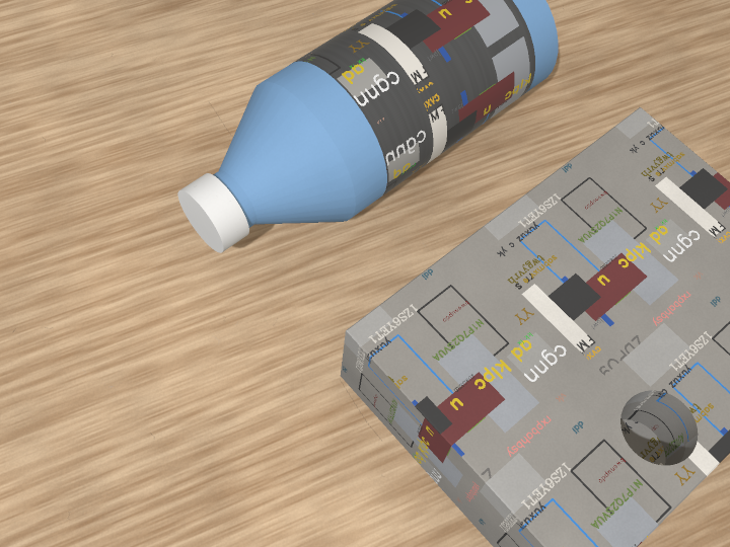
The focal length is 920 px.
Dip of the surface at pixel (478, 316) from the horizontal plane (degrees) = 0
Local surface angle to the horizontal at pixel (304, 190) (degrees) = 65
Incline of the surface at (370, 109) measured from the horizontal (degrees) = 30
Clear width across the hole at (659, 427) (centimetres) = 2.8
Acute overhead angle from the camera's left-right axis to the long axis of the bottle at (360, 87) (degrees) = 41
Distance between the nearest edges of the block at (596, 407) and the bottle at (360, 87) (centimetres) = 4.3
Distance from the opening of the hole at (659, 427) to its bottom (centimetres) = 3.2
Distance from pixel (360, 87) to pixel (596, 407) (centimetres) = 15.3
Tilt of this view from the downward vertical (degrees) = 28
